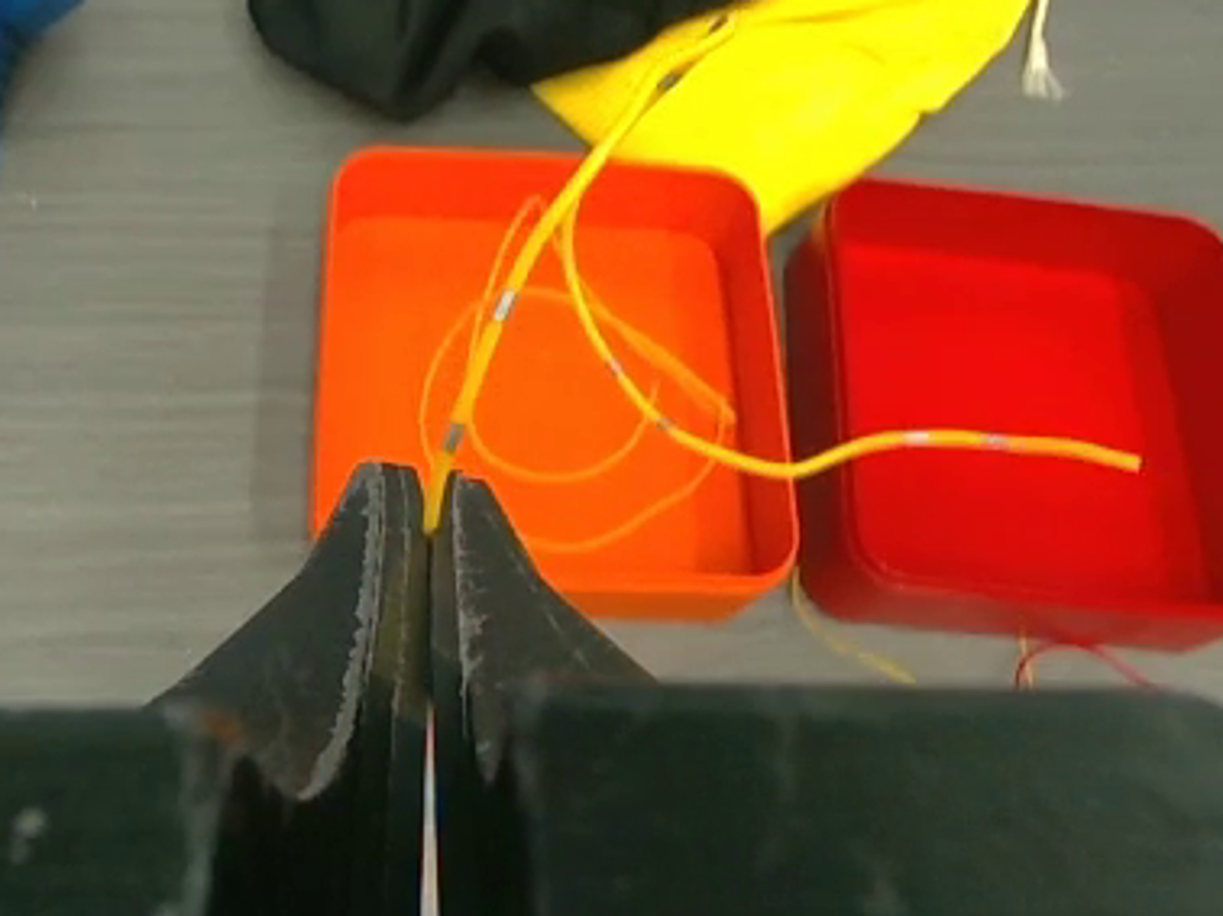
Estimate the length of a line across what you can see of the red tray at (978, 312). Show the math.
True span ≈ 19.3 cm
Edges: (1045, 202), (1045, 636)
Apparent span = 636 - 202 = 434 px
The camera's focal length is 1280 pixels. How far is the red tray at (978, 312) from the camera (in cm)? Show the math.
Distance = focal length * true span / apparent span = 1280 * 19.3 / 434 = 56.9 cm
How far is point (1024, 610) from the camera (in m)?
0.486
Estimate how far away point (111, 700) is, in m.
0.481
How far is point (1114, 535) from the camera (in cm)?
55.0
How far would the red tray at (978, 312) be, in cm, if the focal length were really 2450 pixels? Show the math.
Distance = focal length * true span / apparent span = 2450 * 19.3 / 434 = 109.0 cm
